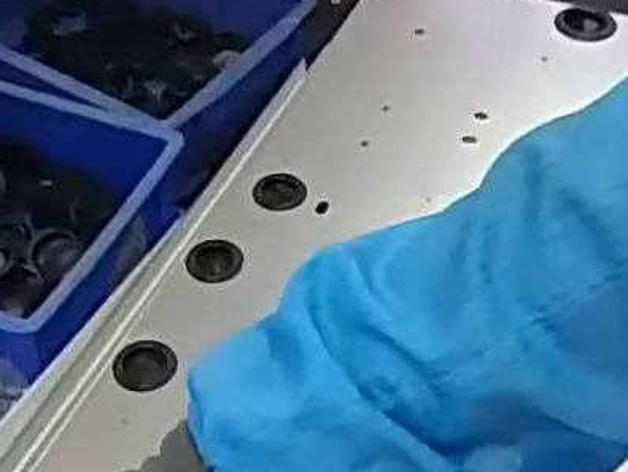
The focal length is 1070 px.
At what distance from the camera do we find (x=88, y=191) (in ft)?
2.565

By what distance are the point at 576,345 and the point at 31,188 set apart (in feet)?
1.799

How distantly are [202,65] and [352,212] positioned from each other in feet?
1.180

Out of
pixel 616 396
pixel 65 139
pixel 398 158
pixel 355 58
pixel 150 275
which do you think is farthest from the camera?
pixel 65 139

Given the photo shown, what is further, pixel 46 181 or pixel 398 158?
pixel 46 181

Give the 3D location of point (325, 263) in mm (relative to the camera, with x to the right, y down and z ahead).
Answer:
(4, 10, 380)

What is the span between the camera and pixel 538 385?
0.343 meters

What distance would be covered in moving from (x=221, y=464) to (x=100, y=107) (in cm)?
47.3

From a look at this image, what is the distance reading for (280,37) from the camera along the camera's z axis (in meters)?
0.853

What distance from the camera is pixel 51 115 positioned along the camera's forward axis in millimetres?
792

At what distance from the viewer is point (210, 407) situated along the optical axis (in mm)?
373

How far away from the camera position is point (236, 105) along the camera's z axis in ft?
2.676

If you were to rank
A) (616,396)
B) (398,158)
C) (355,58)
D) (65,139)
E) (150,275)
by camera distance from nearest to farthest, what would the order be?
(616,396), (150,275), (398,158), (355,58), (65,139)

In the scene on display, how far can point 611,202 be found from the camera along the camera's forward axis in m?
0.330

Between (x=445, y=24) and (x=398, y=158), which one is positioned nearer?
(x=398, y=158)

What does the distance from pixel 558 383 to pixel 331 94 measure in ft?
1.181

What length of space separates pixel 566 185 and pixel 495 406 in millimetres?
76

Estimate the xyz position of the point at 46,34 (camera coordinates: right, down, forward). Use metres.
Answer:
(-0.241, -0.182, 0.964)

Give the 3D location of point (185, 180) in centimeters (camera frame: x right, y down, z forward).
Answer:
(-9.7, -4.2, 81.1)

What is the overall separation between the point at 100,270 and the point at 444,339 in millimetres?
377

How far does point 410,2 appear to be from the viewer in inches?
29.14

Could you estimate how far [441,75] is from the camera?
682 millimetres
